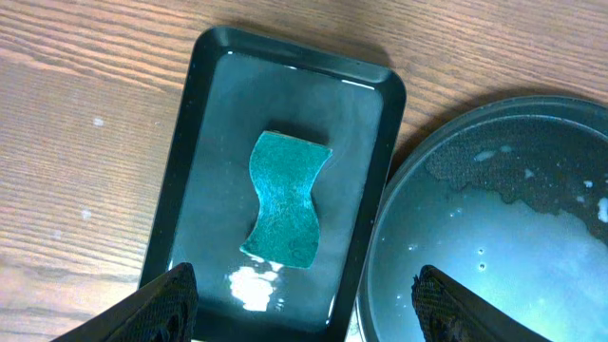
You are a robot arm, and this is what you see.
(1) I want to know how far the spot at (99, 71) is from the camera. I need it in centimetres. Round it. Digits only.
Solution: 30
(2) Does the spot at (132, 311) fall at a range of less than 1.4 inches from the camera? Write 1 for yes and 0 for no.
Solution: 0
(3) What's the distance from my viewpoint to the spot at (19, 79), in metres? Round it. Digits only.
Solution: 0.29
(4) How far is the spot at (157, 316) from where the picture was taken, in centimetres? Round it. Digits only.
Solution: 7
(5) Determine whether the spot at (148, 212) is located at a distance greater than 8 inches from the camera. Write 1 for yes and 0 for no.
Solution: 1
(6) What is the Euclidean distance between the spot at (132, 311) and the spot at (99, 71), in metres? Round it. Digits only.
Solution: 0.31
